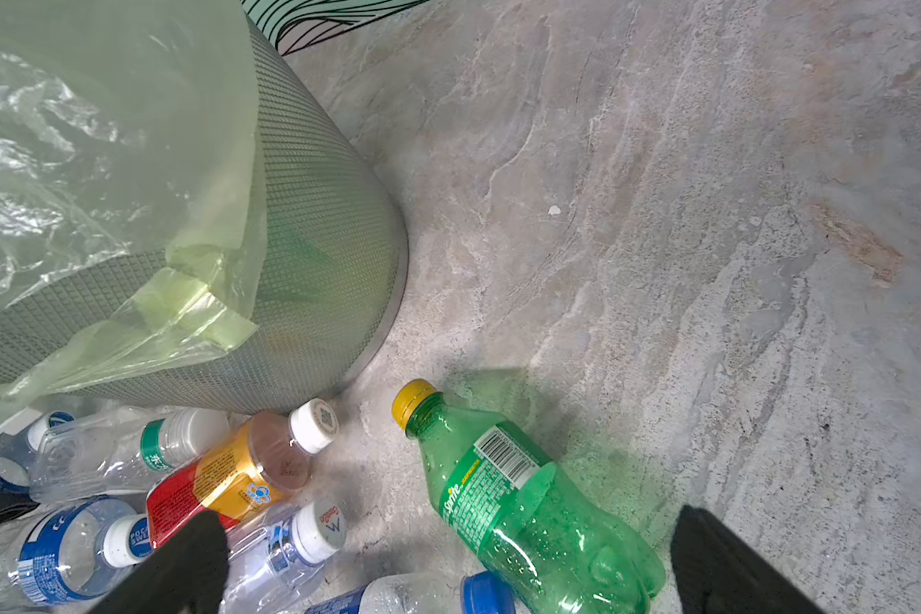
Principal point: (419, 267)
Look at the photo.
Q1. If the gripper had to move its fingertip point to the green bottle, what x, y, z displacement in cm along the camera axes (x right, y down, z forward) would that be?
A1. (4.6, 6.8, 13.5)

